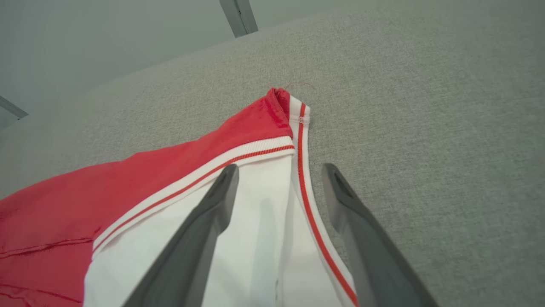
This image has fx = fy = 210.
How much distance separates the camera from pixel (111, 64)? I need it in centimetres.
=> 65.8
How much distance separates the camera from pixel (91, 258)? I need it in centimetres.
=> 15.2
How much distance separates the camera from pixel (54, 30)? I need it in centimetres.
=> 56.4
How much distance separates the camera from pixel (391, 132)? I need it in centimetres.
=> 15.0
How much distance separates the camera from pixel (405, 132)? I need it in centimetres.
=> 14.7
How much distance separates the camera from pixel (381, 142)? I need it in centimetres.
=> 14.8
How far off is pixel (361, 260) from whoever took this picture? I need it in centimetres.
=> 6.4
